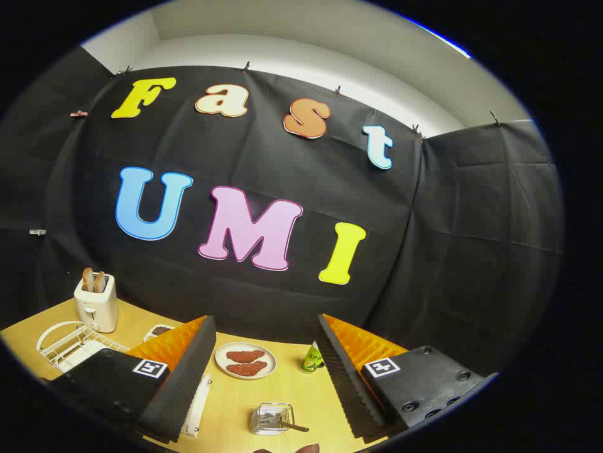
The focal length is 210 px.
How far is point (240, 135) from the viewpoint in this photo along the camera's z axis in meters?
0.722

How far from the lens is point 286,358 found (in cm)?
58.5

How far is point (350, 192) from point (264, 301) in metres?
0.643

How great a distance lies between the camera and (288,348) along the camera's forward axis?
661 millimetres

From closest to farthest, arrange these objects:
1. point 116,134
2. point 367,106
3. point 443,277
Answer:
point 116,134 → point 443,277 → point 367,106

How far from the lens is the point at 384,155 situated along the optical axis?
0.946 meters

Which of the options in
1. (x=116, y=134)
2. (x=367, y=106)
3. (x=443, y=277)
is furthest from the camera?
(x=367, y=106)

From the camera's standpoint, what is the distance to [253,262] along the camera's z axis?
2.479 feet

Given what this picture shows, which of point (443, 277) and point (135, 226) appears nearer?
point (135, 226)

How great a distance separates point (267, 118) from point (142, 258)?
832 millimetres

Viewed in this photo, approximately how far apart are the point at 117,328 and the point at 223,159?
81.6 cm

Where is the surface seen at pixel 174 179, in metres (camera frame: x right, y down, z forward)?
(-0.466, -0.209, 0.646)

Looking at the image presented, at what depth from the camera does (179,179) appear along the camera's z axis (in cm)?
65.3

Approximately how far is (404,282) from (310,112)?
1.041 metres

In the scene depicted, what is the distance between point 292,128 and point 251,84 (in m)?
0.337

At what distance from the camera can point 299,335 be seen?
828 millimetres

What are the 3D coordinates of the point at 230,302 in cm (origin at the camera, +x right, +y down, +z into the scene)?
(-27.2, 34.5, 73.0)

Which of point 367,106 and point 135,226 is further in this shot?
point 367,106

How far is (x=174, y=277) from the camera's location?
65.7 cm

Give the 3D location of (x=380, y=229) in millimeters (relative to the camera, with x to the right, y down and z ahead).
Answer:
(380, 12, 941)

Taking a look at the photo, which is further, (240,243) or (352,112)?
(352,112)

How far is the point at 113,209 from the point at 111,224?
0.071 meters

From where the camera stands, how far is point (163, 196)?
2.085 feet
